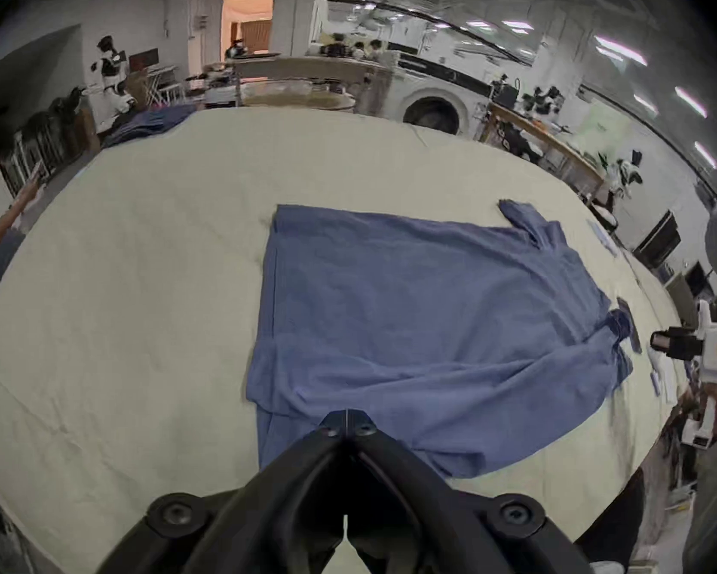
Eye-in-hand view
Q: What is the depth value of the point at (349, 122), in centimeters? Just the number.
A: 62.5
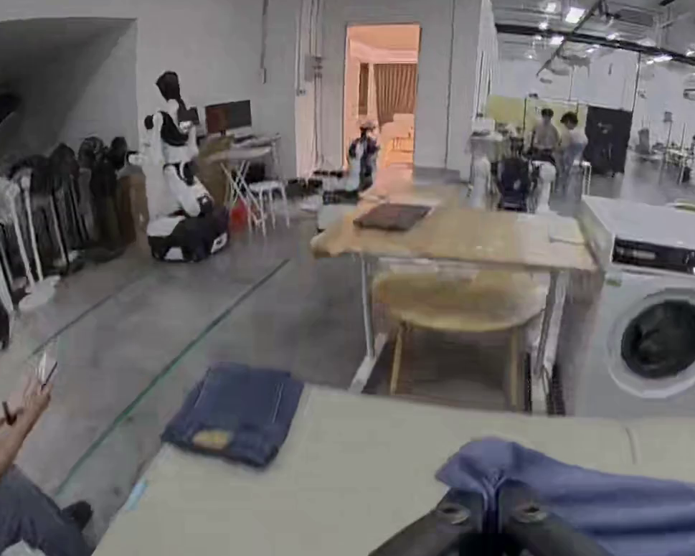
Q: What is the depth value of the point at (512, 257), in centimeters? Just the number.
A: 124.6
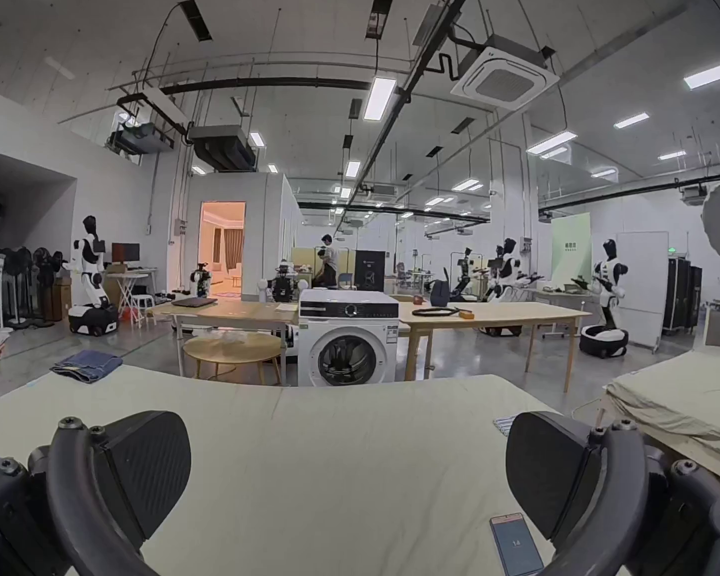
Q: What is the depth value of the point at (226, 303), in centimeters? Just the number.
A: 192.7
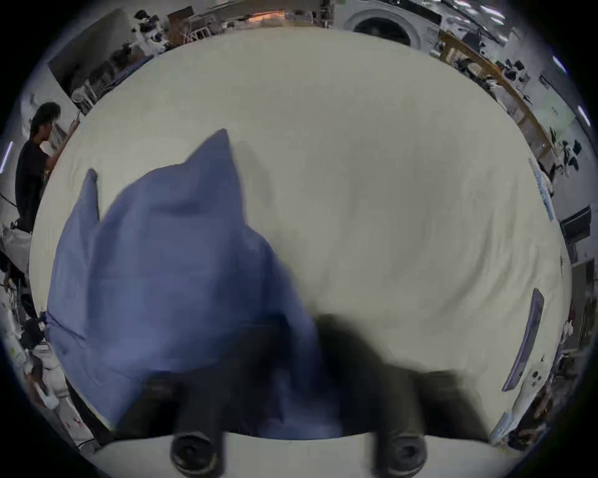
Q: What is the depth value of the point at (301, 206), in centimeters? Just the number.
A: 14.5
